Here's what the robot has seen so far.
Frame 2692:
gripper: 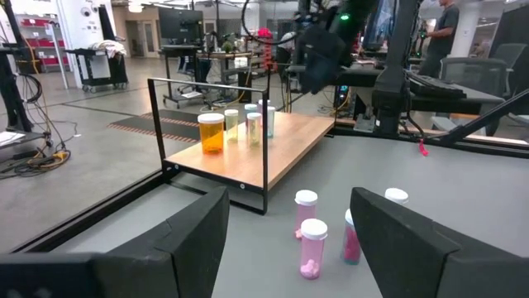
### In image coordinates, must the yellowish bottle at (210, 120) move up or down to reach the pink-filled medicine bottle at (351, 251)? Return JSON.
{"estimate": "down"}

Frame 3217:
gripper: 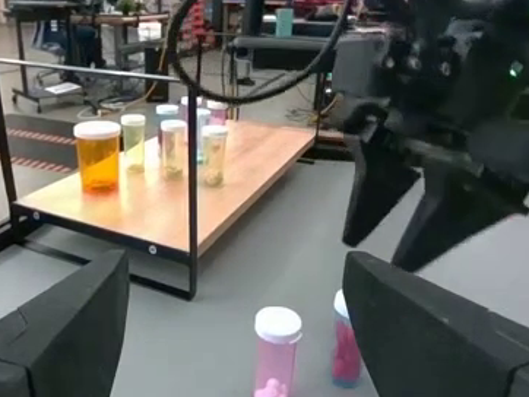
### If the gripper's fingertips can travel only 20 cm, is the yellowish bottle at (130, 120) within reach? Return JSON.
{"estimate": false}

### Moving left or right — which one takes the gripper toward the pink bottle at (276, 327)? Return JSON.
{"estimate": "right"}

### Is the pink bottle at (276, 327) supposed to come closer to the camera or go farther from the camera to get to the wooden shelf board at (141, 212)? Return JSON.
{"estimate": "farther"}

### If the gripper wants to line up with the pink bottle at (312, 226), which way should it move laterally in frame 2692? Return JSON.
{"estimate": "right"}

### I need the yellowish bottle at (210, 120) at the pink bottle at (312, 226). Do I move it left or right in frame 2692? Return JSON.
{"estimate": "right"}

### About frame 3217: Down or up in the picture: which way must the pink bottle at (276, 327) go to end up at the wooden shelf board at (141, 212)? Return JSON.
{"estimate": "up"}

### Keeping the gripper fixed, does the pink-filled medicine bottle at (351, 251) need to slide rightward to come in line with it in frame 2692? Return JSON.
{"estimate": false}

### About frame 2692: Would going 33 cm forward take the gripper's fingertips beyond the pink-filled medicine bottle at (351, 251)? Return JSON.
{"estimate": true}

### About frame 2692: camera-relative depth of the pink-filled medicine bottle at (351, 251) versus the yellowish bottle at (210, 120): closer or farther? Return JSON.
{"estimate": "closer"}

